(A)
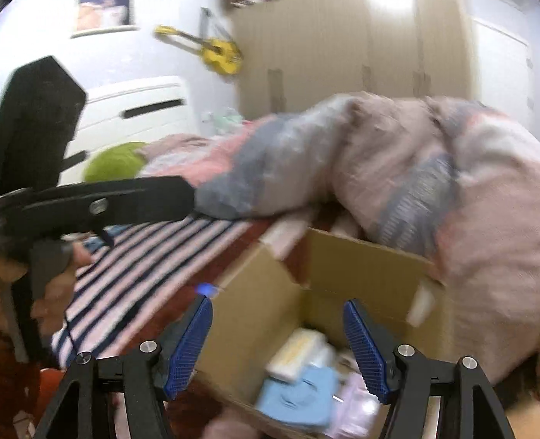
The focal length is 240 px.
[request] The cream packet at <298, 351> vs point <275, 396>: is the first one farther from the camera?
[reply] Yes
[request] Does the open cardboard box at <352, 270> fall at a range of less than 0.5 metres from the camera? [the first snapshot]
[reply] Yes
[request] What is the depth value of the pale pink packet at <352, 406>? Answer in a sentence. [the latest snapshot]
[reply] The depth is 0.192 metres.
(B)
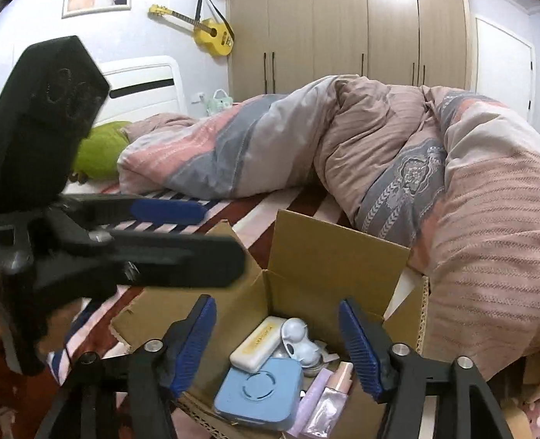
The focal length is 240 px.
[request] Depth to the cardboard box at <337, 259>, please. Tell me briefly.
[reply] 0.213 metres.
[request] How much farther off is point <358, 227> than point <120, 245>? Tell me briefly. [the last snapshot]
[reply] Roughly 0.420 metres.
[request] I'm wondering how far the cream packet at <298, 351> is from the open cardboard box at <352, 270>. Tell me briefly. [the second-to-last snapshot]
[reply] Around 0.120 metres, point to point.
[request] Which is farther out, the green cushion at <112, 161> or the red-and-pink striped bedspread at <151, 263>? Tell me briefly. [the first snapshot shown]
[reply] Farther: the green cushion
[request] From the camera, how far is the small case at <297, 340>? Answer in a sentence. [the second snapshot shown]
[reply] It's 0.252 metres away.
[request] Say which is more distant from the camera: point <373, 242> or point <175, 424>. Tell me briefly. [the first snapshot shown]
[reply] Point <373, 242>, by depth.
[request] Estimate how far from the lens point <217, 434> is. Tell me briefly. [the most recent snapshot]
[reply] Estimated at 0.112 metres.
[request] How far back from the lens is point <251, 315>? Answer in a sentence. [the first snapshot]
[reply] Its depth is about 0.224 metres.
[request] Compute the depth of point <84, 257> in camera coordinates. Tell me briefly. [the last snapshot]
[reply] Approximately 0.053 metres.
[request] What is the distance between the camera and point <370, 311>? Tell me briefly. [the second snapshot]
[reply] About 0.201 metres from the camera.
